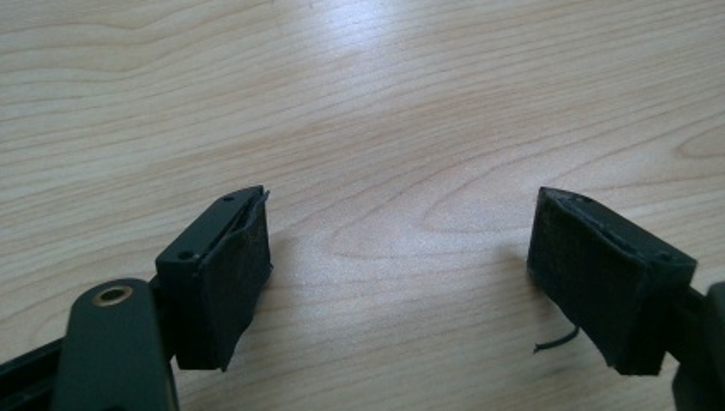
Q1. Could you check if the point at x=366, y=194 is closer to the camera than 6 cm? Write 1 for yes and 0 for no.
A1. 0

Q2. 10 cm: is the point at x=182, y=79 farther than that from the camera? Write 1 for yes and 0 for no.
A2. 1

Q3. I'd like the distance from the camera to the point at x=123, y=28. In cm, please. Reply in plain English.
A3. Roughly 15.7 cm from the viewpoint.

